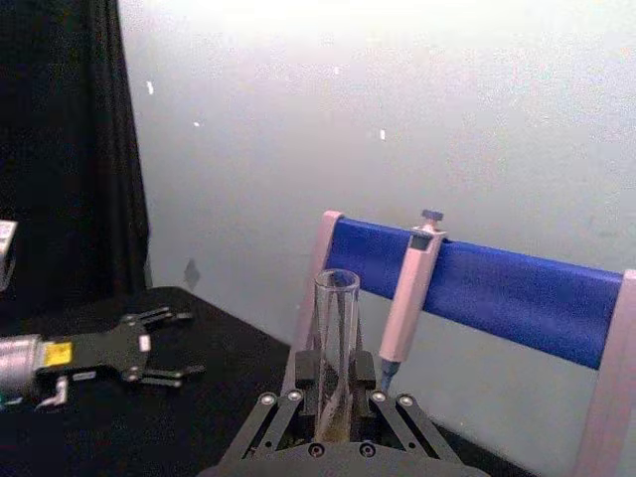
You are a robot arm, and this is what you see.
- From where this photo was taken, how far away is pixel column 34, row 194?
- Around 0.835m.
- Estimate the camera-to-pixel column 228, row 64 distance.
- Around 0.681m.
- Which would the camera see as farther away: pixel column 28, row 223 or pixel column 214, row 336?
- Pixel column 28, row 223.
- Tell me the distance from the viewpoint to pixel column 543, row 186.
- Around 0.385m.
